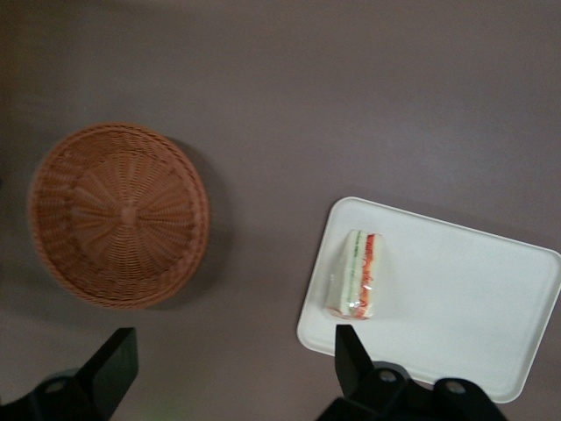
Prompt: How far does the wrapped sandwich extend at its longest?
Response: 140 millimetres

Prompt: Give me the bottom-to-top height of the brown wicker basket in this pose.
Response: 53 millimetres

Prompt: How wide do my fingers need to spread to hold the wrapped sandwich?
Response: 65 millimetres

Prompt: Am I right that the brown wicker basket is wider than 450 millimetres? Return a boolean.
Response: false

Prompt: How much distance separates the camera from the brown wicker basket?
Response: 571 millimetres

